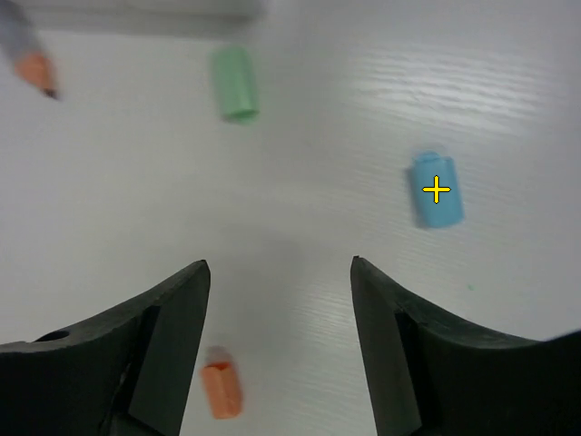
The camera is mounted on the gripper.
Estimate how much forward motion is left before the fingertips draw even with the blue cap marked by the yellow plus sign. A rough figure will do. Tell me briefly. 7cm or so.
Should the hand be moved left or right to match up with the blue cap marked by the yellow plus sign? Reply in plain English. Right for the blue cap marked by the yellow plus sign.
